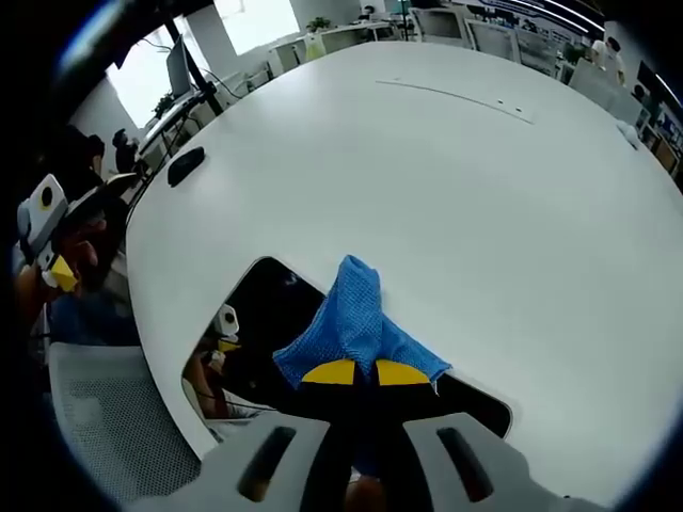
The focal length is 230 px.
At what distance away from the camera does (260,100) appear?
0.45 metres

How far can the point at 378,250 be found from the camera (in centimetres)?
16.8

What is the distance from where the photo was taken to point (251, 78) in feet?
9.28

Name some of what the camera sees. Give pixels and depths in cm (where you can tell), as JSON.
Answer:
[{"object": "rectangular mirror", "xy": [267, 320]}, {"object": "big white table", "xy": [512, 181], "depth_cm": 17.4}, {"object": "blue cleaning cloth", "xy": [358, 320], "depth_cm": 10.2}]

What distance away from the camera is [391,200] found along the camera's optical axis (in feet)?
0.62

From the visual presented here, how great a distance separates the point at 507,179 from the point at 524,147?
0.291ft

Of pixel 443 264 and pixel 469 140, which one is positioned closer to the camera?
pixel 443 264

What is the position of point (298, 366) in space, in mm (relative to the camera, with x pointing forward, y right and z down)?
(110, -30, 59)

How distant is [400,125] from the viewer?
24.5cm

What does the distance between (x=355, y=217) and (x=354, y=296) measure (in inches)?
3.79

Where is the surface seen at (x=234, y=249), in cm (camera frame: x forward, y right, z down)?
(20.1, -11.7, -0.9)

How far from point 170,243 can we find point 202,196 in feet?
0.28

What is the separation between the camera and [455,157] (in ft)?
0.66

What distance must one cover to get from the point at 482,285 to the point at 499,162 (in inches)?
5.90

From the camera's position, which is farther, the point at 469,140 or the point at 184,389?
the point at 469,140

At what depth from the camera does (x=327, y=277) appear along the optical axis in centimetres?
16.5

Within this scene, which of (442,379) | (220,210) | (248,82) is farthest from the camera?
(248,82)

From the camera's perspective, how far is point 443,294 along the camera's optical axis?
0.465 ft
